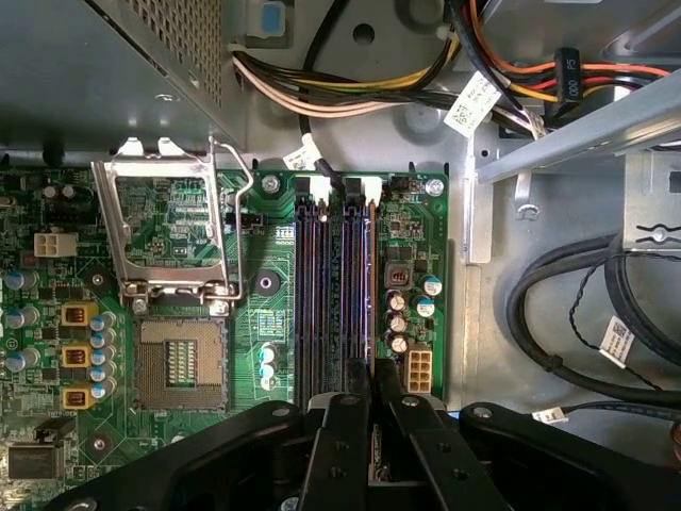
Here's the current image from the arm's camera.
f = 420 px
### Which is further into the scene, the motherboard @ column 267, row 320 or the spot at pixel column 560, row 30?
The motherboard @ column 267, row 320.

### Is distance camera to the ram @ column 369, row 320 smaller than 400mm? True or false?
True.

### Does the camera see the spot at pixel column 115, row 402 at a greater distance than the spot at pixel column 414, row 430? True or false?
True.

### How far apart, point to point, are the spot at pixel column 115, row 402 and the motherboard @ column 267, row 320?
78mm.

